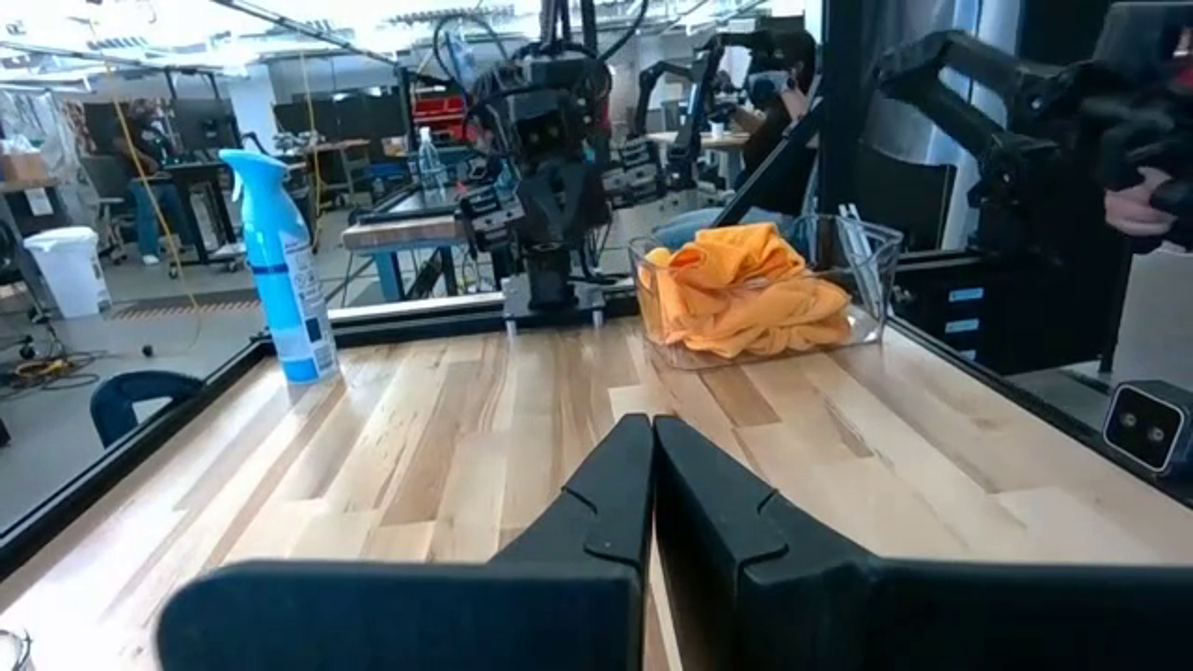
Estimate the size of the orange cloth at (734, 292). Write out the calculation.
Actual span ≈ 16.9 cm
Opposite edges: (658, 302), (824, 281)
Span in the image = √((824 - 658)² + (302 - 281)²) = 167 px
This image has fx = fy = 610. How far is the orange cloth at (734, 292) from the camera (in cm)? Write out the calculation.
Depth = focal length · actual span / span in the image = 610 · 16.9 / 167 = 61.7 cm
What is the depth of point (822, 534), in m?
0.065
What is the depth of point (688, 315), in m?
0.580
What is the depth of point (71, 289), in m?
4.032
